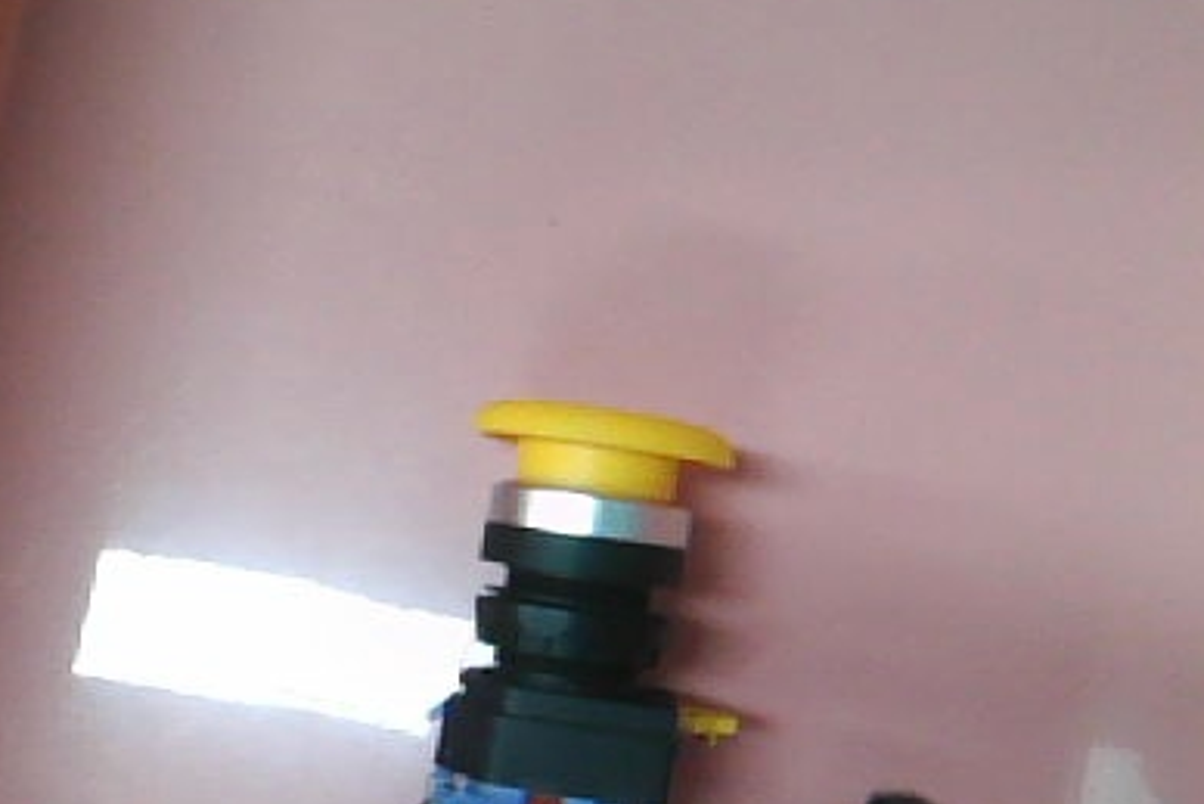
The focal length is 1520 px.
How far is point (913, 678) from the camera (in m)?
0.23
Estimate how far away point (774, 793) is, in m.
0.23
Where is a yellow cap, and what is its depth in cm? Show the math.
Pixel: (588, 448)
Edges: (599, 495), (610, 409)
Span in pixels = sqrt((610 - 599)^2 + (495 - 409)^2) = 87 px
Physical span: about 1.2 cm
Depth = focal length * physical span / span in pixels = 1520 * 1.2 / 87 = 21.0 cm
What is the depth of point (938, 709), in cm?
23.4
